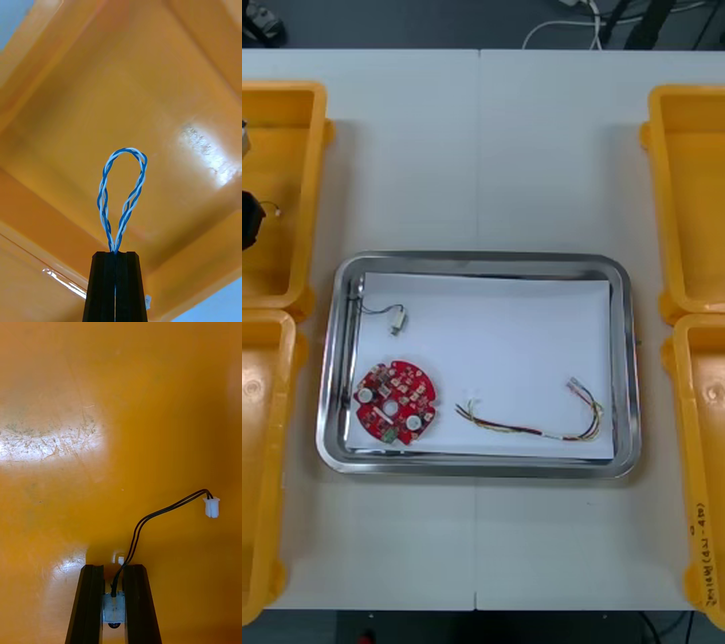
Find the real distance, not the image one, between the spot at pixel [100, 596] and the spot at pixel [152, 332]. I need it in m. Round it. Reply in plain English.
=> The distance is about 0.11 metres.
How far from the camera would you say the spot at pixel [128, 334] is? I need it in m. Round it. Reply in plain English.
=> 0.08 metres from the camera.
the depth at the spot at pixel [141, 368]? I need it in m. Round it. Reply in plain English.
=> Roughly 0.08 metres from the viewpoint.
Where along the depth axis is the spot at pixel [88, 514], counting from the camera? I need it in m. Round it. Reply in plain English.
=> 0.10 metres.
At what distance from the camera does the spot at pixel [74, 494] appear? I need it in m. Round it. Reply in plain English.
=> 0.09 metres.
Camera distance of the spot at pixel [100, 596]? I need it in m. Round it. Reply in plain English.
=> Approximately 0.08 metres.
